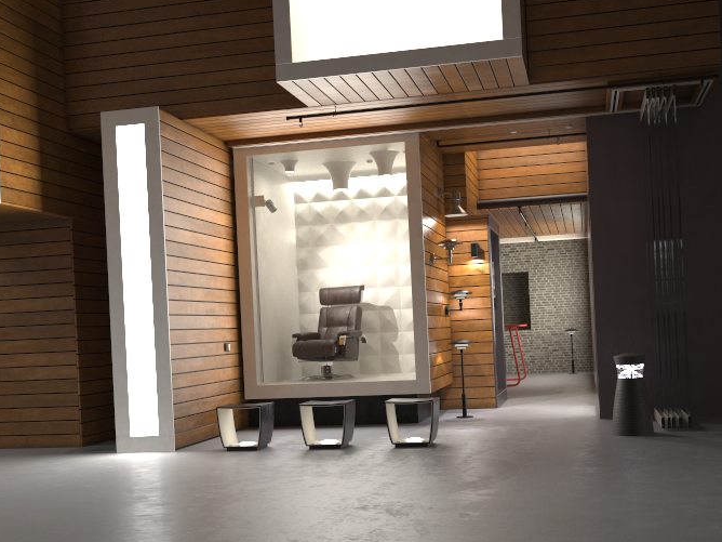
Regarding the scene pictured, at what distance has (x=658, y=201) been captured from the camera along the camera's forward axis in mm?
8344

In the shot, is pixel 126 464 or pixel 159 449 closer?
pixel 126 464

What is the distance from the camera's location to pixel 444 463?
690 cm

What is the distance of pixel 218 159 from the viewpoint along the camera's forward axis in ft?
33.0

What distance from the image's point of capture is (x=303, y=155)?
34.3 feet

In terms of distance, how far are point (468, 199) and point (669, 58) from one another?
3.85m

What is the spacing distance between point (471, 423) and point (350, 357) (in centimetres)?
178

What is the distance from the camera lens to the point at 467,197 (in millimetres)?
11591

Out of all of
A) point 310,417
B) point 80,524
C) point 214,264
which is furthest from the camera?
point 214,264

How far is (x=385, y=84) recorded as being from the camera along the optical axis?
8216 mm

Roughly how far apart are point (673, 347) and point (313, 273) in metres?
4.81

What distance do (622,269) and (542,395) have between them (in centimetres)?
385

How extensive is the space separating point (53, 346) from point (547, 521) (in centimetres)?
612

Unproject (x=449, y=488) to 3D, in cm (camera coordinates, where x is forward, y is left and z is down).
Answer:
(582, -54, 134)

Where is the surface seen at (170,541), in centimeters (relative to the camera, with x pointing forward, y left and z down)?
(468, 94, 134)

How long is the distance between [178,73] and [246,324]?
8.82 ft

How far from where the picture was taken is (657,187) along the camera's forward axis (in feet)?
27.4

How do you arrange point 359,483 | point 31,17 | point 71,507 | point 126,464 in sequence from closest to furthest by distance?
point 71,507
point 359,483
point 126,464
point 31,17

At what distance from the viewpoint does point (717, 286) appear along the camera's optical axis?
366 inches

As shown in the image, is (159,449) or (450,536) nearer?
(450,536)

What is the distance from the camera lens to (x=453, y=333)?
1146 centimetres

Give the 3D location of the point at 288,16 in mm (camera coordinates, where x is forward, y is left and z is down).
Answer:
(7973, 594, -2067)

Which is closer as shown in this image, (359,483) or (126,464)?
(359,483)
